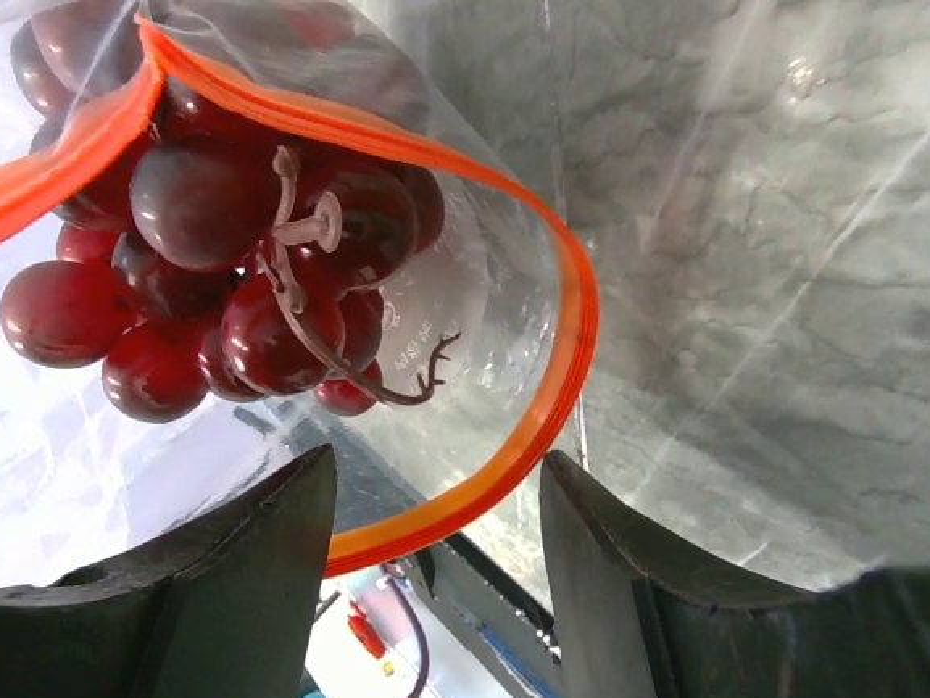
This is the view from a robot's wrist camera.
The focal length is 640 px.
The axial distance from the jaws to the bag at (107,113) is 2.0 cm.
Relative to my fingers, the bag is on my left.
